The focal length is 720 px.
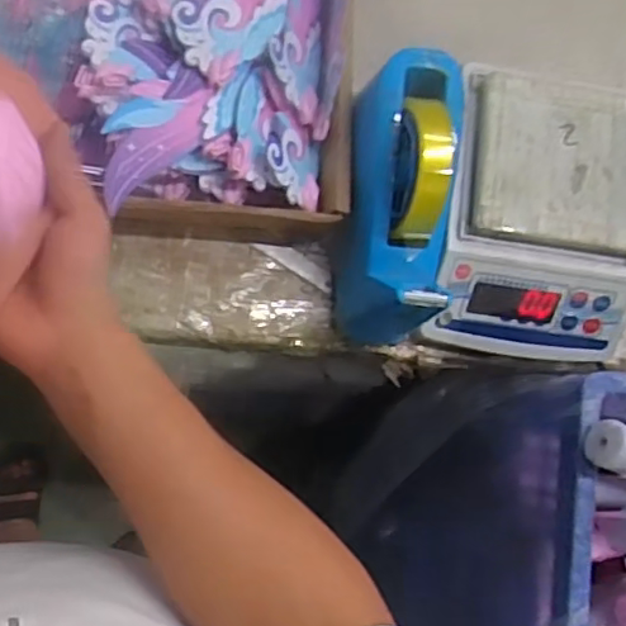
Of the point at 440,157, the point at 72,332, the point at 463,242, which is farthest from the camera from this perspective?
the point at 463,242

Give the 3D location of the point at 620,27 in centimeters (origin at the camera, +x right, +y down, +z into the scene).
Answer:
(28.8, -26.9, 75.3)

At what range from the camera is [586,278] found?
0.610 m

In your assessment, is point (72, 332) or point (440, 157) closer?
point (72, 332)

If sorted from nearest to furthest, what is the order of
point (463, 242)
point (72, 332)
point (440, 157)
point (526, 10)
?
point (72, 332), point (440, 157), point (463, 242), point (526, 10)

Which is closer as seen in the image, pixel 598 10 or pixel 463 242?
pixel 463 242

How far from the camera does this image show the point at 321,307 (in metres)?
0.605

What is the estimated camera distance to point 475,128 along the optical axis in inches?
23.79

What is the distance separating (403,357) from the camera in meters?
0.620

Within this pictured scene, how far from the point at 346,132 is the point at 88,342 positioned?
0.297 meters

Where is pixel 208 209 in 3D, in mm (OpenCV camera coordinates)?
(-80, -77, 545)

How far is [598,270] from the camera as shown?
60.7cm

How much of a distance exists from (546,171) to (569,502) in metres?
0.254

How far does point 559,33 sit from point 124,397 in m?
0.592

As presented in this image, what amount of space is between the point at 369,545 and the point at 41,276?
52.2 cm

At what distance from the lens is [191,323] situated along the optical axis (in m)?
0.571

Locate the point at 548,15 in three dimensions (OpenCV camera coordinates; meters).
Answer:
(0.220, -0.281, 0.748)

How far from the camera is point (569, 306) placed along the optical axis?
0.622 m

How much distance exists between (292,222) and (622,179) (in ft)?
0.855

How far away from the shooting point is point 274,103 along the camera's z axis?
1.837 feet

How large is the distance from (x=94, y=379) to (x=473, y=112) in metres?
0.395

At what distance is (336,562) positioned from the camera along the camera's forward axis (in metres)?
0.353

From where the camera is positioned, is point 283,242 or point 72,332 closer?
point 72,332
